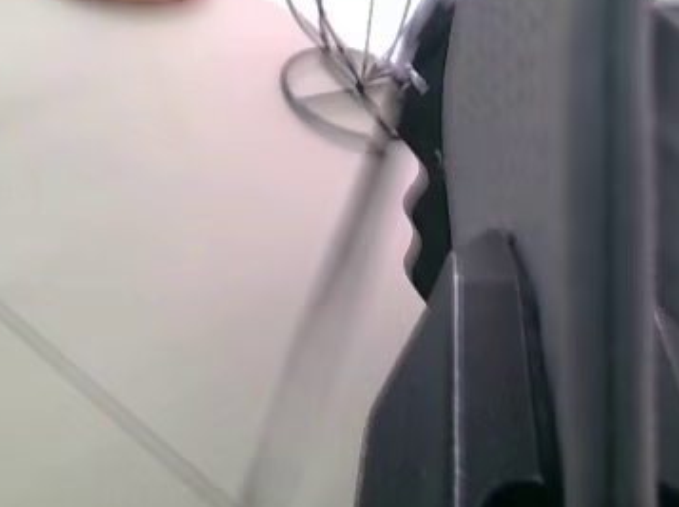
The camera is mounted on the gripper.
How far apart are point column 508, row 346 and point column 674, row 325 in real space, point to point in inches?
0.6 in
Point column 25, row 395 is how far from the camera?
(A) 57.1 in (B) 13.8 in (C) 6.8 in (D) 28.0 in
(B) 13.8 in
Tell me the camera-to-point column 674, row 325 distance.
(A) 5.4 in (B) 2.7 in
(B) 2.7 in
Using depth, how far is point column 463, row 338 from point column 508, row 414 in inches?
0.4 in
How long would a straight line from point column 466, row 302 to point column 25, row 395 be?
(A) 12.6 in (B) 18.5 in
(A) 12.6 in
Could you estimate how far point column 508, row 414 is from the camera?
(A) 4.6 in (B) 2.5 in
(B) 2.5 in
